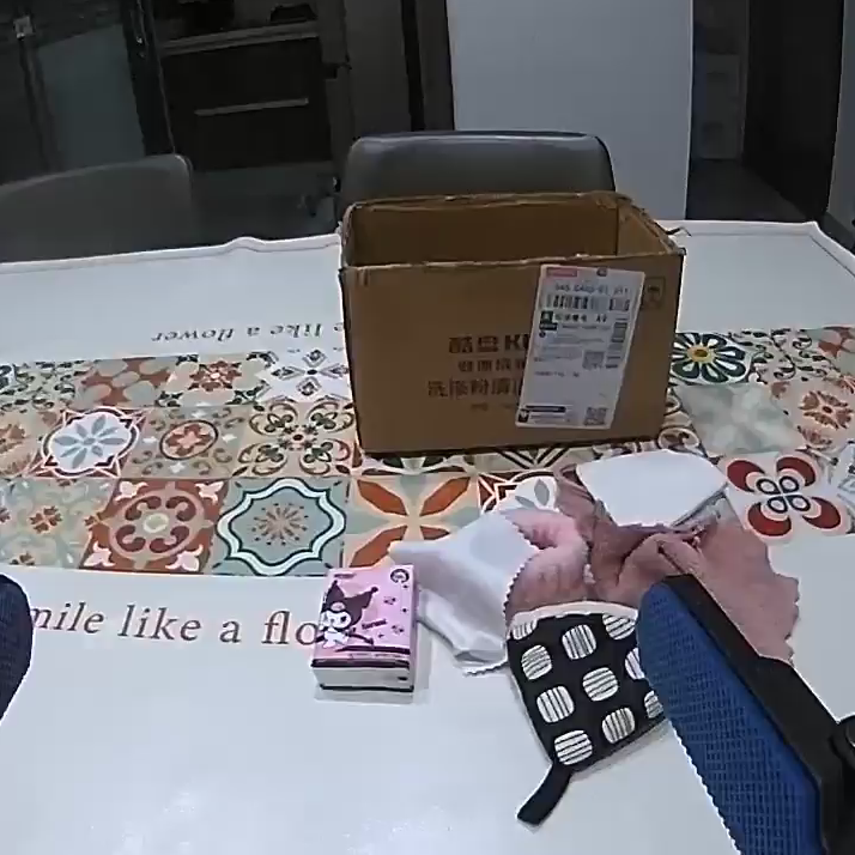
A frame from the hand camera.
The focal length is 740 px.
(1) Identify the smaller object in real life: the cardboard box seen at [485, 310] or the pink tissue pack.
Solution: the pink tissue pack
(2) The pink tissue pack is fixed in place; which horizontal direction should the black-and-white patterned cloth seen at [571, 656] be shifted to reach it?
Solution: left
(3) From the white cloth seen at [465, 575], in which camera directions and by how much does the cardboard box seen at [485, 310] lie? Left/right, up/down, forward/back please.
Solution: 2.9 centimetres right, 15.0 centimetres up, 9.4 centimetres forward
(4) Is the black-and-white patterned cloth seen at [571, 656] down or up from the cardboard box seen at [485, 310], going by the image?
Solution: down
(5) Starting at the pink tissue pack in the picture, would you move down or up to reach the cardboard box seen at [485, 310]?
Solution: up
